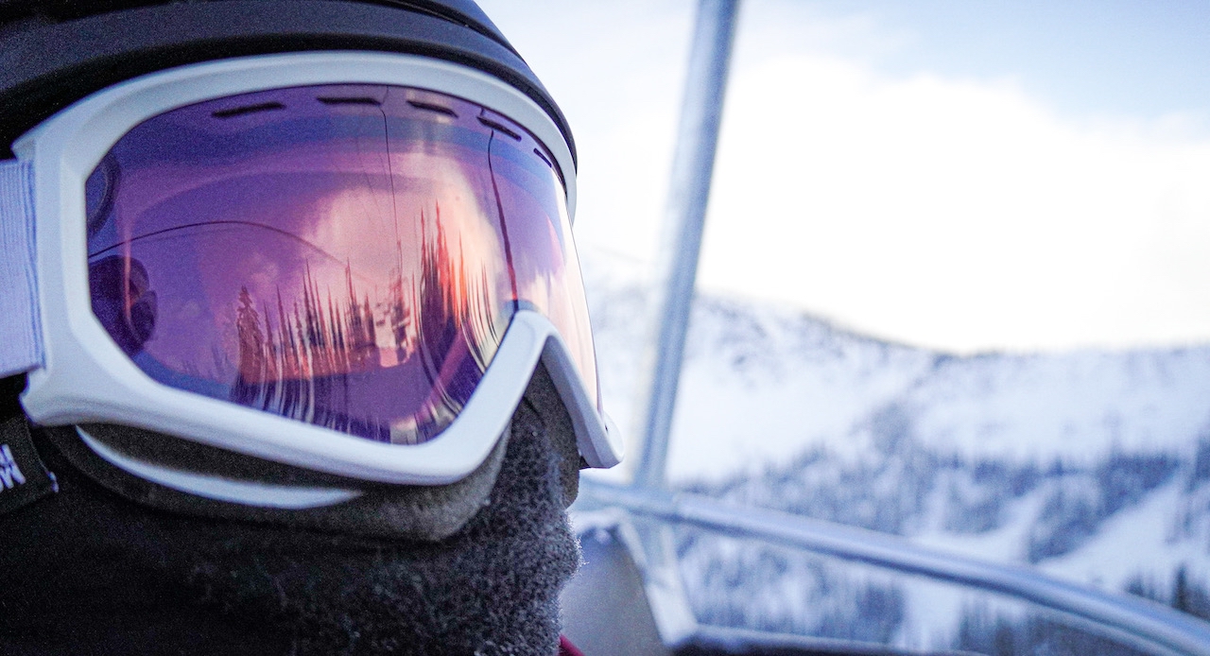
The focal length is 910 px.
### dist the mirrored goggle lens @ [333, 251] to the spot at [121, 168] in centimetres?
5.6 centimetres

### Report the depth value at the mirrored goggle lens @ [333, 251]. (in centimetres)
24.5 centimetres

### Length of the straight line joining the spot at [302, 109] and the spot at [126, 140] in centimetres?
4.5 centimetres

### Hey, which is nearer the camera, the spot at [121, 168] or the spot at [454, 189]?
The spot at [121, 168]

